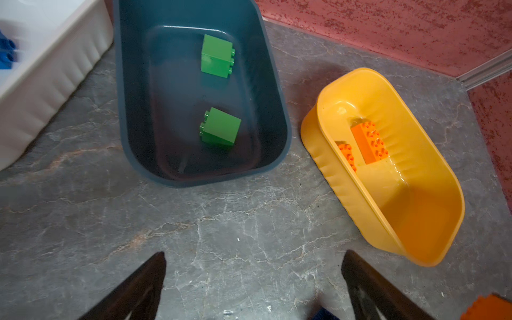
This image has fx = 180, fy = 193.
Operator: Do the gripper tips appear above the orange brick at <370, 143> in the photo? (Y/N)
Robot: N.
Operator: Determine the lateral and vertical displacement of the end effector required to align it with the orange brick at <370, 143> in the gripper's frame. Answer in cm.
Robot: Right by 19.4cm, down by 2.4cm.
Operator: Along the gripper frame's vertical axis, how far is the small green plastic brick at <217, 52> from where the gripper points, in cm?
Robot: Up by 9.8cm.
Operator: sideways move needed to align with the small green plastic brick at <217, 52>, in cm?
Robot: Left by 4.5cm.
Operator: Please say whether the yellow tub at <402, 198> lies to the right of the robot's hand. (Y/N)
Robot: Y.
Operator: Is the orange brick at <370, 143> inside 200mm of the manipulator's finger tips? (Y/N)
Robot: N.
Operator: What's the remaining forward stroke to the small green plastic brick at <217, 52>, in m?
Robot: 0.213m.
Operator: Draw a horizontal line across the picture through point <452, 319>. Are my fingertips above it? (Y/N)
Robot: Y.
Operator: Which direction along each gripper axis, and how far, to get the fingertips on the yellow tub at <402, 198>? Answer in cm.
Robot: Right by 25.8cm, down by 10.7cm, forward by 18.3cm.
